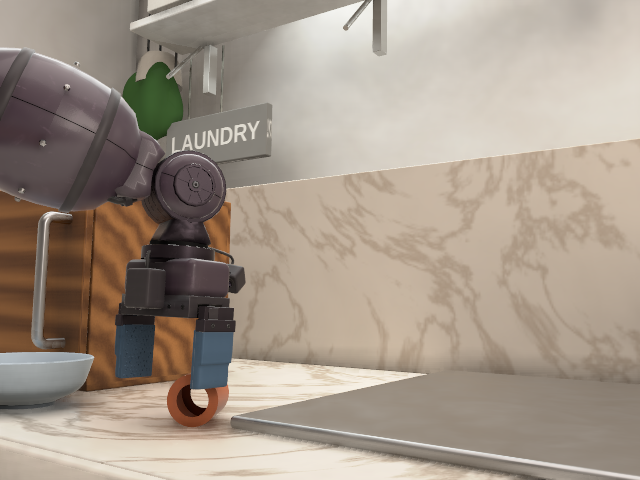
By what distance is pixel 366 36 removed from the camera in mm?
2049

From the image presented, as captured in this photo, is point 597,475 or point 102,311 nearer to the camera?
point 597,475

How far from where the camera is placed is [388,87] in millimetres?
1983

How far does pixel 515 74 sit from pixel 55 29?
1751 mm

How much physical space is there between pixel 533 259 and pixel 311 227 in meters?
0.425

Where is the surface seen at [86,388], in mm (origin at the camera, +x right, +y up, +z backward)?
(-293, -186, -764)

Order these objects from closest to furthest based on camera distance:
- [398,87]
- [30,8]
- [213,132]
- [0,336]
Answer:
1. [0,336]
2. [398,87]
3. [213,132]
4. [30,8]

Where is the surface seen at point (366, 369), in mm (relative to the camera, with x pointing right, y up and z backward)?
(83, -230, -1083)

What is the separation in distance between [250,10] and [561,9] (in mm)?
938

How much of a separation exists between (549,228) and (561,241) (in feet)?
0.088

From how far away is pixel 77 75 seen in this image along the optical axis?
1.702 feet

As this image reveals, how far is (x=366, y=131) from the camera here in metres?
2.013

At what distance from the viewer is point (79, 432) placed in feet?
1.738

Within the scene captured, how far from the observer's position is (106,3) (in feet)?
8.491

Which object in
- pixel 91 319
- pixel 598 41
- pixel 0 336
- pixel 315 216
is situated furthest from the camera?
pixel 598 41

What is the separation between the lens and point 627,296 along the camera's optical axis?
2.849 ft

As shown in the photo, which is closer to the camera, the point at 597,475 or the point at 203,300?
the point at 597,475

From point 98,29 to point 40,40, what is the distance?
0.289m

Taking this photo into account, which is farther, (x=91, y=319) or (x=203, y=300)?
(x=91, y=319)

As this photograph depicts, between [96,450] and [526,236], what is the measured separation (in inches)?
28.15

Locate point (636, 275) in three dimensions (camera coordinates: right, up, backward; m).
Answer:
(0.450, -0.050, -0.865)

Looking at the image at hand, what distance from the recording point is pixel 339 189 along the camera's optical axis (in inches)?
45.49

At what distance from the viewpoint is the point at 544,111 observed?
169.9 cm
